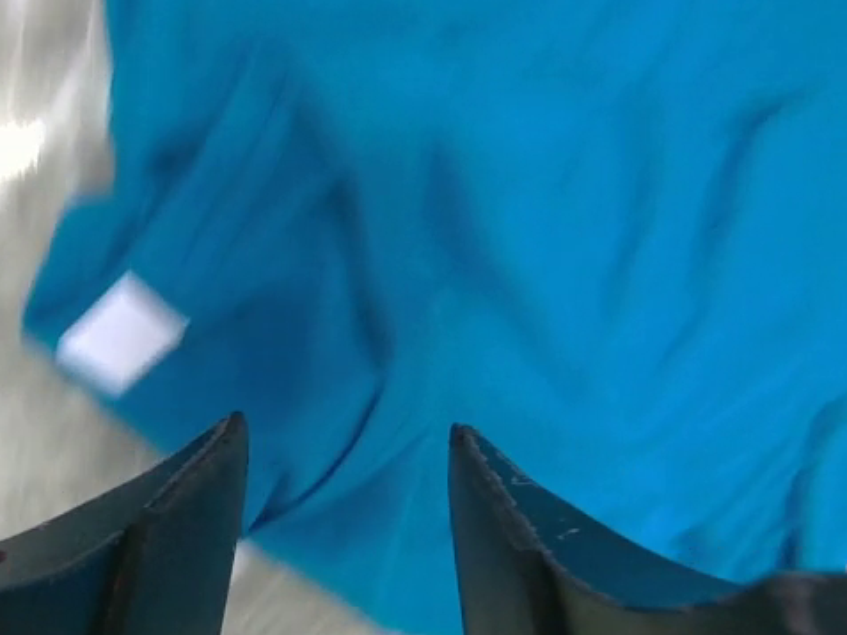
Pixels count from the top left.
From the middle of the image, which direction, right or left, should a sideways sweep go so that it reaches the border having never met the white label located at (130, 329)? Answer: right
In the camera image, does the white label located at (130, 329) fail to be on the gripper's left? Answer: no
